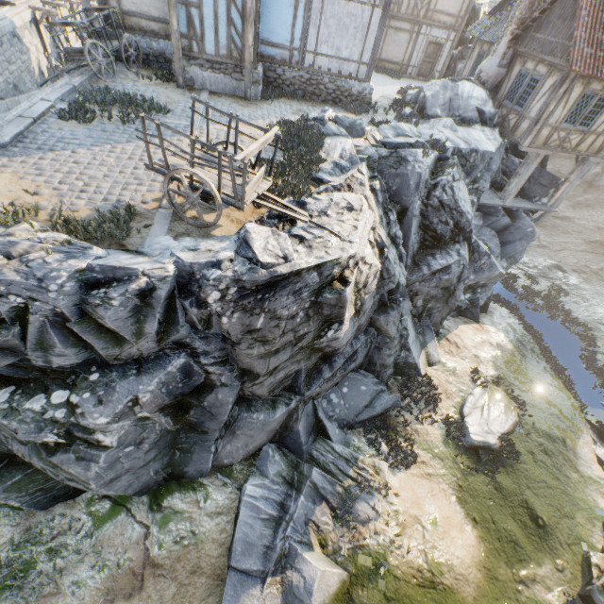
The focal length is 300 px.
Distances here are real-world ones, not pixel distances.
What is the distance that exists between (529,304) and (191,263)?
25.6 m

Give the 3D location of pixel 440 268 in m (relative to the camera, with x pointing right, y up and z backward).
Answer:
(5.68, 1.38, -12.41)

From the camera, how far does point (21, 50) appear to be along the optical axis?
609 inches

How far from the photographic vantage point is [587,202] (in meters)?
29.6

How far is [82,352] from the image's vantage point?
5.48m

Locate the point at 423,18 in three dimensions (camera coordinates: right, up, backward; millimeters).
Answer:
(7950, 18591, -19797)

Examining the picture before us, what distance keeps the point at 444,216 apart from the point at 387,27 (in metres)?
16.6

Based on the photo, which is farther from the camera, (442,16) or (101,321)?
(442,16)

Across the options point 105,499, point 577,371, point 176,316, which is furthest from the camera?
point 577,371

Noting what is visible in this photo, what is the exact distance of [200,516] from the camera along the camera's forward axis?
326 inches

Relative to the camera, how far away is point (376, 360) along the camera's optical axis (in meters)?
11.4

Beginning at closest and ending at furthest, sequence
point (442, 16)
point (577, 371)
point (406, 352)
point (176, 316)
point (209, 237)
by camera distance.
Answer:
point (176, 316) → point (209, 237) → point (406, 352) → point (577, 371) → point (442, 16)

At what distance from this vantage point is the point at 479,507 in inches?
431

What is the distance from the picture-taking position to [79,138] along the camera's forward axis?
7910mm

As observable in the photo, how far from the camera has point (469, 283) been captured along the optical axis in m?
15.9

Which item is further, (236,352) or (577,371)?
(577,371)

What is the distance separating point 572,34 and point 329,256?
15788 mm

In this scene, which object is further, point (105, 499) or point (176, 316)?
point (105, 499)

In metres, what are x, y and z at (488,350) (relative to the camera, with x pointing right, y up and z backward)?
(10.26, -2.68, -16.62)

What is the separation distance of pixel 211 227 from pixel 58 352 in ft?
11.6

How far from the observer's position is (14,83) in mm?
14508

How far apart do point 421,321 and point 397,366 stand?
265cm

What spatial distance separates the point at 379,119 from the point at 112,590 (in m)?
18.2
